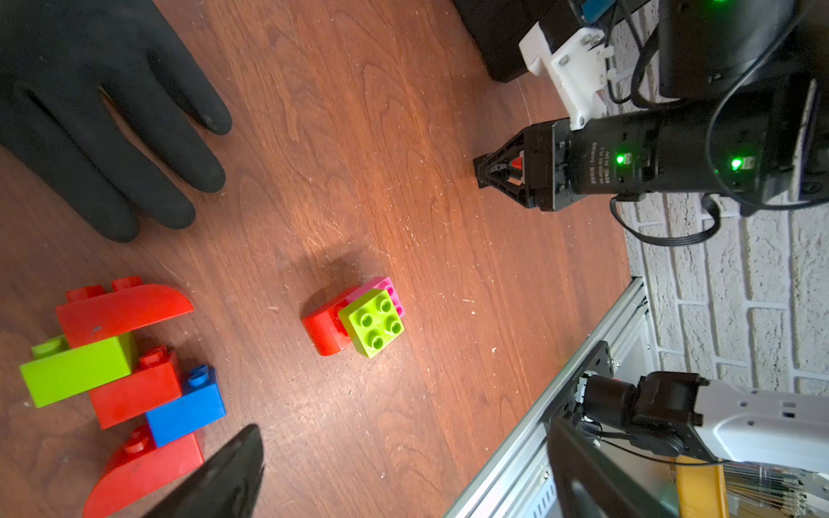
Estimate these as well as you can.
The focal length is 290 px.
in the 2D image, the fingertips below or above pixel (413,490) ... above
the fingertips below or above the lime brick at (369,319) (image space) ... below
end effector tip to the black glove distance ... 22 centimetres
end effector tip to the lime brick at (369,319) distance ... 10 centimetres
